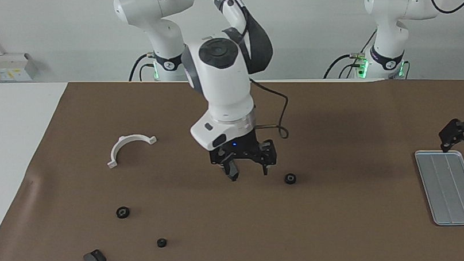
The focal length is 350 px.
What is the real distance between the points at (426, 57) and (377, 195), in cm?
134.0
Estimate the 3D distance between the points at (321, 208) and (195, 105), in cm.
54.2
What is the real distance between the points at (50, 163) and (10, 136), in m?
0.186
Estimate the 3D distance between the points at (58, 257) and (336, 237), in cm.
69.1
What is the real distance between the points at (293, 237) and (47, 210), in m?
0.657
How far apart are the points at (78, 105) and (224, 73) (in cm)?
80.8
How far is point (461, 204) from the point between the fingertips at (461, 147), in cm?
23.6
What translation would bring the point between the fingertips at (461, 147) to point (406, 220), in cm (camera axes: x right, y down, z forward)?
-8.2, 19.5, 13.2
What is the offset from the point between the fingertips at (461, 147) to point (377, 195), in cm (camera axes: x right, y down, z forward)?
-14.9, 13.3, 17.5
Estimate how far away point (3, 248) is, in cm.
87.4
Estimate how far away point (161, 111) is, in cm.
115.2
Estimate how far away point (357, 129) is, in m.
1.123
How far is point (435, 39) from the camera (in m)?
1.910
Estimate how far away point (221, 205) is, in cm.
95.7
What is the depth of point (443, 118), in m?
1.147
